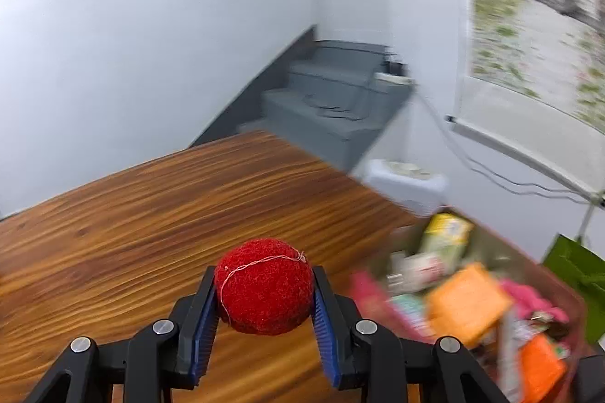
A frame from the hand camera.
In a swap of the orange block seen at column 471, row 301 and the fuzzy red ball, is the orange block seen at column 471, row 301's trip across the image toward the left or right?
Left.
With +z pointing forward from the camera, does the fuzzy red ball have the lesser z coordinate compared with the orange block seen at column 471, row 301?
Yes.
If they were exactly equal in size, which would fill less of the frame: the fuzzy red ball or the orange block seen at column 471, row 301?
The orange block.
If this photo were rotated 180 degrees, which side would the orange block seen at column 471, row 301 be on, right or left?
Left.
